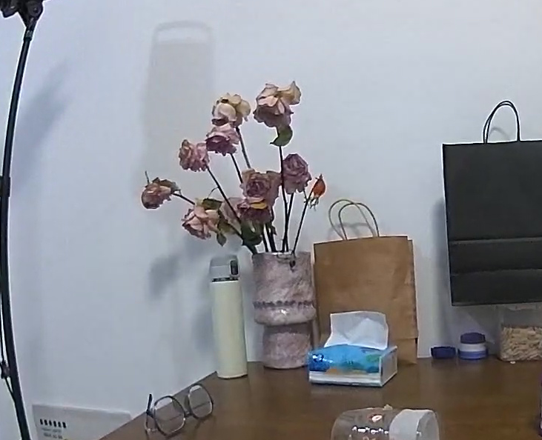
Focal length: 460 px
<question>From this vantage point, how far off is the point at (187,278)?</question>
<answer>About 111.6 centimetres.</answer>
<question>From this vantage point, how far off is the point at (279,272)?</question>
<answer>About 91.8 centimetres.</answer>
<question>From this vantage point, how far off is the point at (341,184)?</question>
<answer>About 102.2 centimetres.</answer>
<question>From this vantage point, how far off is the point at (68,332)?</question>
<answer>About 122.7 centimetres.</answer>
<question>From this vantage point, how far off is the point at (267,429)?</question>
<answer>About 54.7 centimetres.</answer>
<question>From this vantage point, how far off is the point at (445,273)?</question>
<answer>About 93.1 centimetres.</answer>
